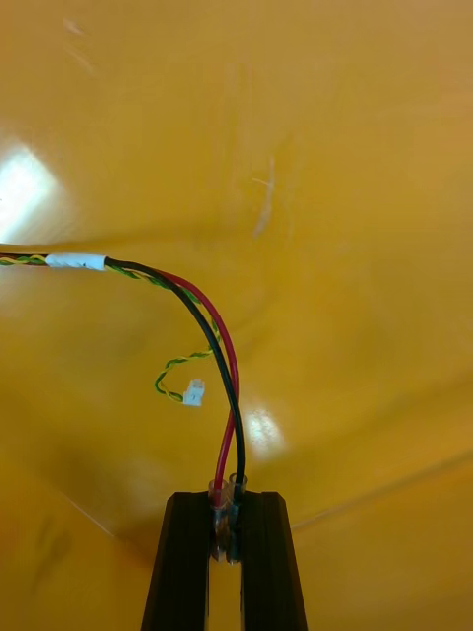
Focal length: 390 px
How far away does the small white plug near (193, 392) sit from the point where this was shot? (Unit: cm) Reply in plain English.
Close to 15.9cm.
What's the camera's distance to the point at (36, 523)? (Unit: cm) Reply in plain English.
About 17.7cm from the camera.
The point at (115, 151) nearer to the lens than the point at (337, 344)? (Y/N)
Y
